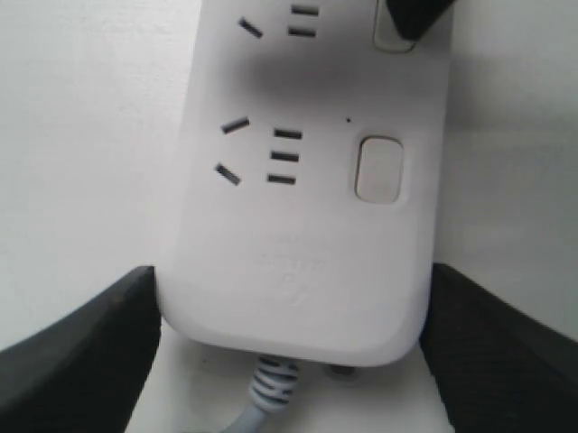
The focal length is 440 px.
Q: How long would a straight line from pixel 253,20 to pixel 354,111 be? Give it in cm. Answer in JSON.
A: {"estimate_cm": 3.5}
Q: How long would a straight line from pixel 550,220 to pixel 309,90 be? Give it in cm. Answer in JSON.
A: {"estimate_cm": 9.1}
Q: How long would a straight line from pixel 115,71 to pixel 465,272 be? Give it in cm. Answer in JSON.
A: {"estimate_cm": 13.3}
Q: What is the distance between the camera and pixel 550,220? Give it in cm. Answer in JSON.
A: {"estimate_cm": 14.3}
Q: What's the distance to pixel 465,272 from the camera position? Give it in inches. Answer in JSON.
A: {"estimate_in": 5.5}
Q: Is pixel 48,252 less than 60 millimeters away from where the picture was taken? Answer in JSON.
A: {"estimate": false}
